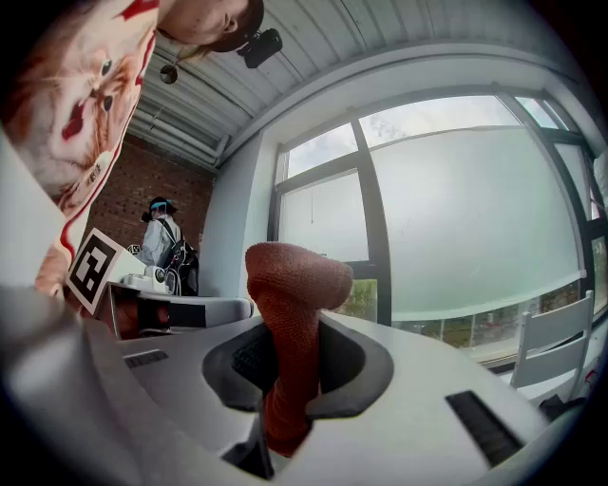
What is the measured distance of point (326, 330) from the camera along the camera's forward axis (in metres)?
0.078

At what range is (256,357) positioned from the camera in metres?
0.066

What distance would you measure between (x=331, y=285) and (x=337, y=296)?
0.010 m

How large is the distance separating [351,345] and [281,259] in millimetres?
59

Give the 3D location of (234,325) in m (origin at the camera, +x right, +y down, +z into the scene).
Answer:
(-0.041, 0.052, 0.075)

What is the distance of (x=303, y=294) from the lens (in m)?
0.077

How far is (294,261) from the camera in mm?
82

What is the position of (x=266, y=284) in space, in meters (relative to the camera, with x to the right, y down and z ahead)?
(-0.020, 0.025, 0.077)

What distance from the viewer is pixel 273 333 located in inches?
3.02

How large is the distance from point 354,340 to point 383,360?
1.8cm

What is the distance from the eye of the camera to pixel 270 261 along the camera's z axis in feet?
0.267

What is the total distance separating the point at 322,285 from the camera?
3.13 inches

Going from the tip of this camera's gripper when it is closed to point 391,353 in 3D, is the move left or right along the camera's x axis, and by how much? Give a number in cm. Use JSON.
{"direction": "right", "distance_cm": 4.5}

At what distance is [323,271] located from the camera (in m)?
0.082

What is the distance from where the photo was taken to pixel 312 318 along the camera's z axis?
0.259 feet

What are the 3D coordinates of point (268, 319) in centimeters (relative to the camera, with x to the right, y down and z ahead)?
(-1.9, 4.7, 7.7)

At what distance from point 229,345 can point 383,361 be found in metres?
0.068

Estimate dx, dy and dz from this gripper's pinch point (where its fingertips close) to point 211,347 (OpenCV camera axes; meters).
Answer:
(-0.034, -0.003, -0.056)

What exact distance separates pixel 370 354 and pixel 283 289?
0.053 m

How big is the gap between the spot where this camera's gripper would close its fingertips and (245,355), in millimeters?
54
